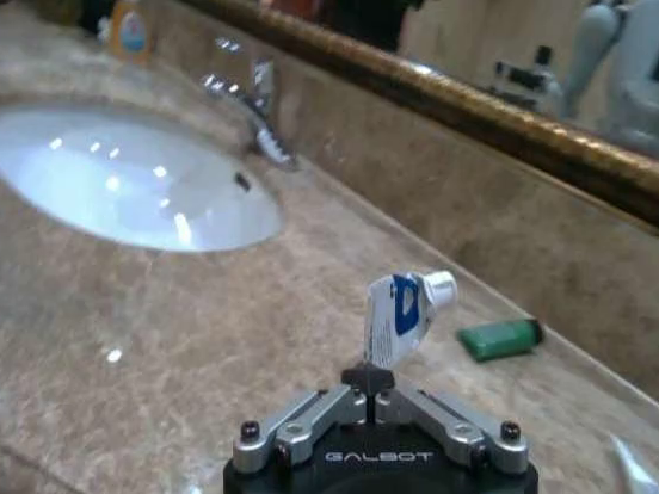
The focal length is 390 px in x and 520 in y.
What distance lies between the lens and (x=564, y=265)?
0.451m

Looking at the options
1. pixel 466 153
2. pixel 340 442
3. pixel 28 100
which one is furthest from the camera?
pixel 28 100

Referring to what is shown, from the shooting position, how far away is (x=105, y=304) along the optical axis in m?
0.291

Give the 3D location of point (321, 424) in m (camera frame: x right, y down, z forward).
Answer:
(-0.003, 0.047, 0.138)

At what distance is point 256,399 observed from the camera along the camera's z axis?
26.1 centimetres

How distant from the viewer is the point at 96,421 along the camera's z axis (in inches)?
8.55

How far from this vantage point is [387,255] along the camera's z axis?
1.674ft

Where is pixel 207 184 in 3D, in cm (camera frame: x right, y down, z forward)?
(-20.1, -7.7, 65.0)

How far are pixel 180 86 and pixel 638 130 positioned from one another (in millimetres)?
1177

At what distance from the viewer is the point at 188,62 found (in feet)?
3.413

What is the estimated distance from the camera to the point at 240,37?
88.0 cm

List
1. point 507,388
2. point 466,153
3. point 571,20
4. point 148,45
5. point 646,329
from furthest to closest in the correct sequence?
1. point 571,20
2. point 148,45
3. point 466,153
4. point 646,329
5. point 507,388

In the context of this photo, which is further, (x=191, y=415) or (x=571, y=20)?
(x=571, y=20)

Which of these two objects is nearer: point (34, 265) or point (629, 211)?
point (34, 265)

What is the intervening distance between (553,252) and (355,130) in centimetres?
33.8

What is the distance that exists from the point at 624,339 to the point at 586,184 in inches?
5.36

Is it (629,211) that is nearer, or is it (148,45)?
(629,211)

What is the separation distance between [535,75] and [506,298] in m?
0.739

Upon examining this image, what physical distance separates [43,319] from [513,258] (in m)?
0.484

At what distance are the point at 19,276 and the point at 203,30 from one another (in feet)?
2.688

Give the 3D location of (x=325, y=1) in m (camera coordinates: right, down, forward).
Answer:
(-0.016, -0.776, 1.647)

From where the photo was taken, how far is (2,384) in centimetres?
21.9

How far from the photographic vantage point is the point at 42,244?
32.5 cm
